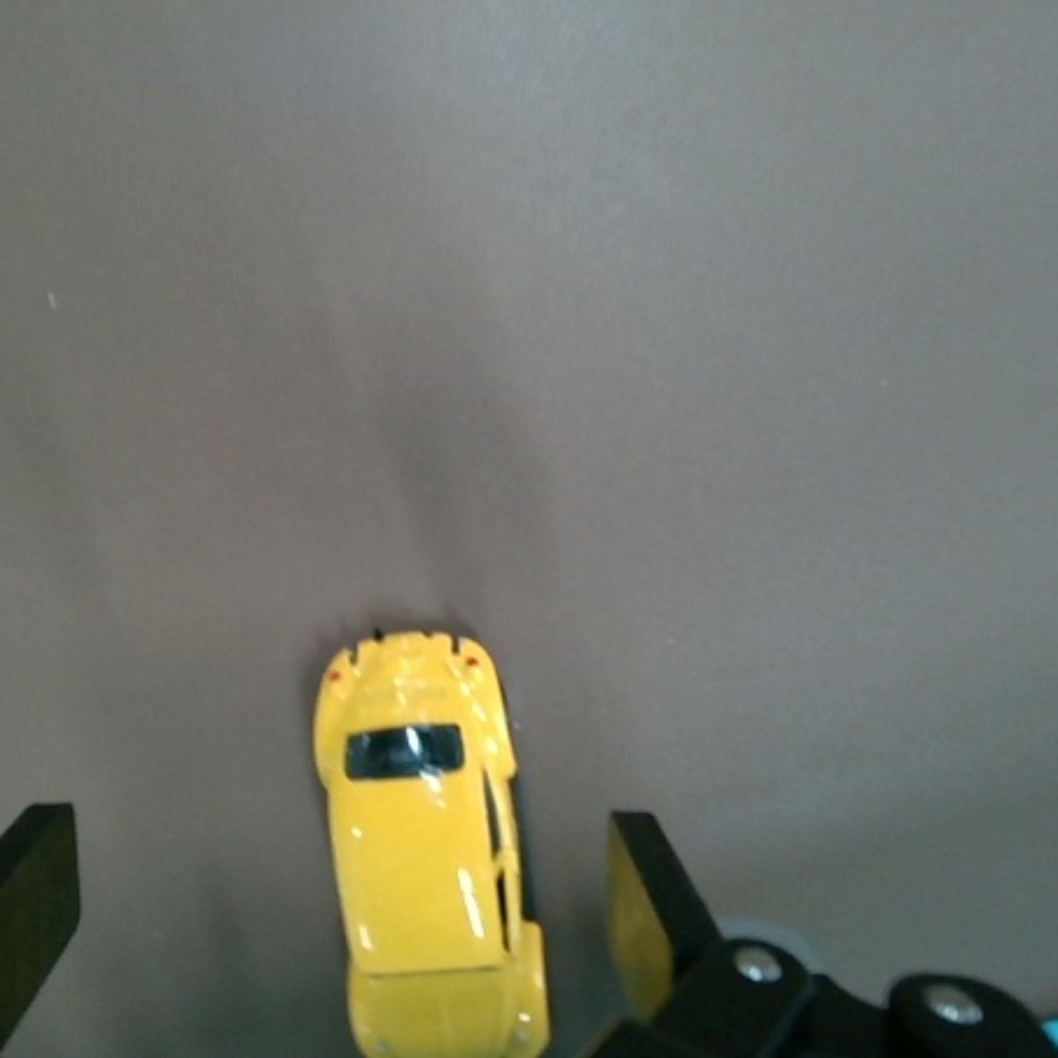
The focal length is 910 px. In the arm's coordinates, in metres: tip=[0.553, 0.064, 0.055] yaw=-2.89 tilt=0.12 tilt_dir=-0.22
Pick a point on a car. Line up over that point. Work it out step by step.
Car: pixel (421, 869)
Spot straight below the gripper: (371, 773)
Error right in the image ≈ 0.010 m
Error up in the image ≈ -0.020 m
Image right, in the arm's axes = (cos(yaw), sin(yaw)) = (cos(-2.89), sin(-2.89)) = (-0.969, -0.249)
Image up, in the arm's axes = (-sin(yaw), cos(yaw)) = (0.249, -0.969)
Move = error right × image right + error up × image up = 0.010 × (-0.969, -0.249) + (-0.020) × (0.249, -0.969) = (-0.015, 0.017) m
New position = tip + move = (0.553, 0.064) + (-0.015, 0.017) = (0.538, 0.081) m
Length of the move = √((-0.015)² + 0.017²) = 0.023 m
Already lined up (within 0.02 m)? 0.023 ≥ 0.02, so no
